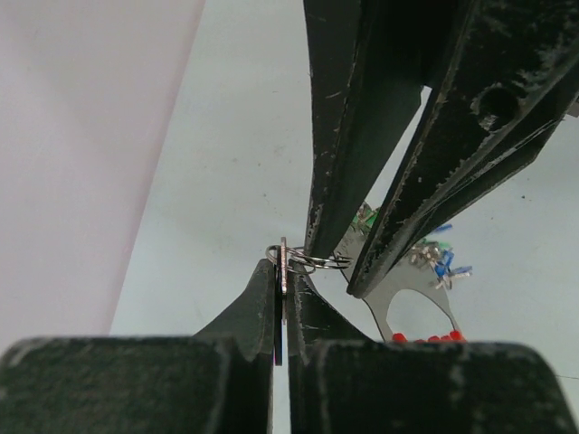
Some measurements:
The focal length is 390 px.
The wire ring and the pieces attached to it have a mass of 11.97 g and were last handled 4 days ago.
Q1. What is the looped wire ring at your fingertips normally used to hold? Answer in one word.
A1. Keys

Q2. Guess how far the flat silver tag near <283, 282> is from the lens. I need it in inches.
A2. roughly 4.5 inches

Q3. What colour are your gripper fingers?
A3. Your gripper fingers are black.

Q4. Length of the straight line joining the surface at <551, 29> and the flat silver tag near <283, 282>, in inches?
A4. roughly 3.3 inches

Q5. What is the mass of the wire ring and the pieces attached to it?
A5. 11.97 g

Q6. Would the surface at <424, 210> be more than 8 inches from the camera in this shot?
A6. nope

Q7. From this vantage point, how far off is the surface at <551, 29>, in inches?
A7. roughly 2.6 inches

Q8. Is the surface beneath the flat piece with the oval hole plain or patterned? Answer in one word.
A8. Plain

